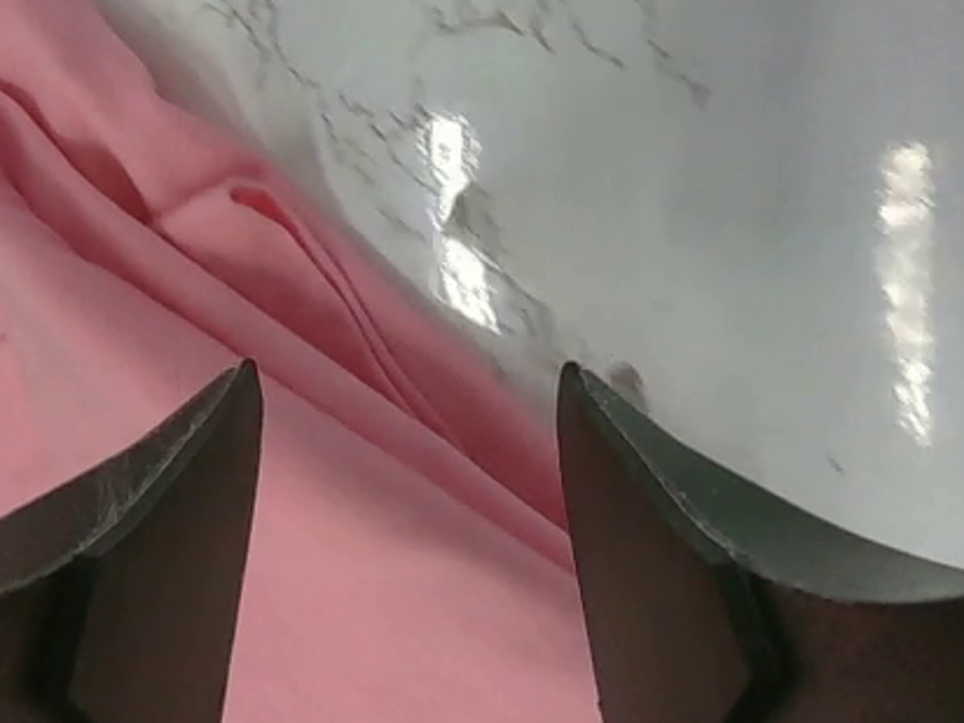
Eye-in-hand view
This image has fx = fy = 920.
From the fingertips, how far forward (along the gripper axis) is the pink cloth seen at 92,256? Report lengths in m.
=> 0.048 m
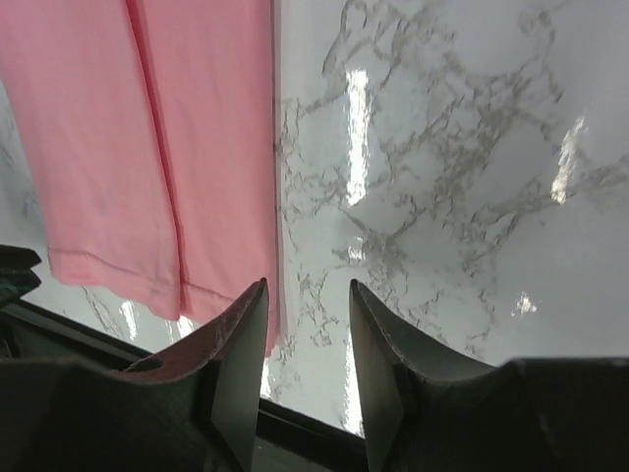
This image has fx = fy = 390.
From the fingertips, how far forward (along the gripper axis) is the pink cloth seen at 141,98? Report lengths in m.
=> 0.099 m
